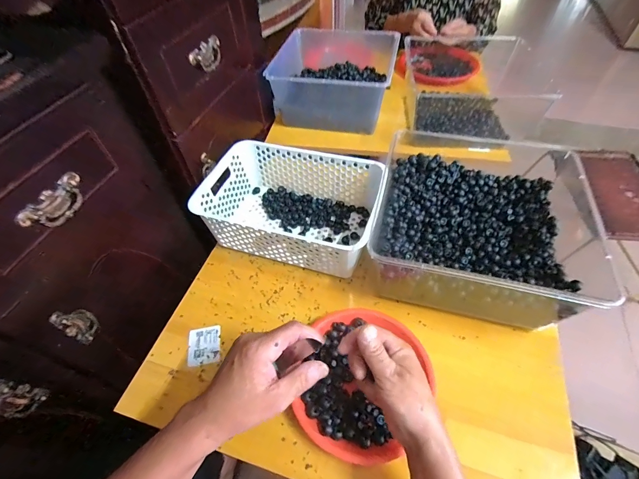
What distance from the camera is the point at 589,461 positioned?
0.571 metres

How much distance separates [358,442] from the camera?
401 mm

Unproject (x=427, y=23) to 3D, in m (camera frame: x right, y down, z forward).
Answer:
(0.333, -0.665, 0.975)

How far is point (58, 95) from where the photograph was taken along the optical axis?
0.387 meters

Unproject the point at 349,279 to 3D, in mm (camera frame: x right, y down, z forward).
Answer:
(52, 70, 557)

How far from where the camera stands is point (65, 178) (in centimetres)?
41.3

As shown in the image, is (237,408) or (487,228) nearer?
(237,408)

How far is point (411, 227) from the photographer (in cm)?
54.5

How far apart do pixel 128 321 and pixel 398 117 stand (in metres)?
0.932

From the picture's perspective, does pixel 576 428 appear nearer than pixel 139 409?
No

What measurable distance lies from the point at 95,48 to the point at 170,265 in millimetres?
417

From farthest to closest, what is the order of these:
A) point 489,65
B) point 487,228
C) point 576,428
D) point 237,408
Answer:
point 489,65, point 576,428, point 487,228, point 237,408

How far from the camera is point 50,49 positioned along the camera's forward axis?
359mm

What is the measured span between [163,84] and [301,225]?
329 mm

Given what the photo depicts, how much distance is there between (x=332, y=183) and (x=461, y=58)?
0.763 metres

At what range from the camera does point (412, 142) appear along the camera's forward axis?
796 millimetres

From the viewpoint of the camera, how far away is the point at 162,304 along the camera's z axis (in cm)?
69.0

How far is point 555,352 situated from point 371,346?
1.070 ft

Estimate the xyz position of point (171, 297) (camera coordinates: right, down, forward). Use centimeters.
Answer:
(-32.9, 12.8, 70.5)

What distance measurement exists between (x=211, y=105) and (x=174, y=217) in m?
0.240

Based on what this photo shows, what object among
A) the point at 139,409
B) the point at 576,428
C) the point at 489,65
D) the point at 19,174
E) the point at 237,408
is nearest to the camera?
the point at 237,408

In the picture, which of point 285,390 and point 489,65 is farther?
point 489,65

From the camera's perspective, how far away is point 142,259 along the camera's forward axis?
0.636 m
